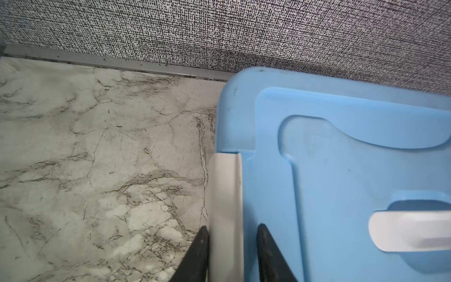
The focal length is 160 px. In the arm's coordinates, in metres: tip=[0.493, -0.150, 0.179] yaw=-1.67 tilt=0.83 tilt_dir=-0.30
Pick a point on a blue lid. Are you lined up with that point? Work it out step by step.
Blue lid: pixel (341, 171)
Where the gripper would land if lowered straight down: (230, 236)
Gap right in the image ≈ 0.092 m
Gap up in the image ≈ 0.039 m
Image right, in the arm's axes = (cos(yaw), sin(yaw)) = (cos(-1.67), sin(-1.67)) = (-0.099, -0.995)
Image up, in the arm's axes = (-sin(yaw), cos(yaw)) = (0.995, -0.099)
Move = gap right × image right + gap up × image up = 0.092 × (-0.099, -0.995) + 0.039 × (0.995, -0.099) = (0.030, -0.095) m
Target = tip + move = (0.493, -0.150) + (0.030, -0.095) = (0.523, -0.245) m
Length of the move = √(0.030² + (-0.095)²) = 0.100 m
Lined up (within 0.02 m)? 0.100 ≥ 0.02, so no
